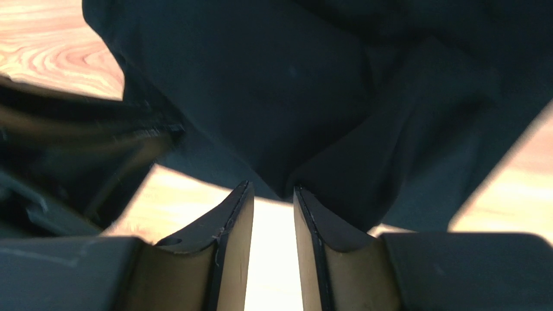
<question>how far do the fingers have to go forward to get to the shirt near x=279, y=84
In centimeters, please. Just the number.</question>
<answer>4.2</answer>
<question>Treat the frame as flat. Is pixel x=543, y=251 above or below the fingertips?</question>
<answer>Below.</answer>
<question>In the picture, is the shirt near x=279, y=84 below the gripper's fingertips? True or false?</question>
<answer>False.</answer>
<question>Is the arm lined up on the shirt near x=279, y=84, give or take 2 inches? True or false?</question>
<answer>True.</answer>
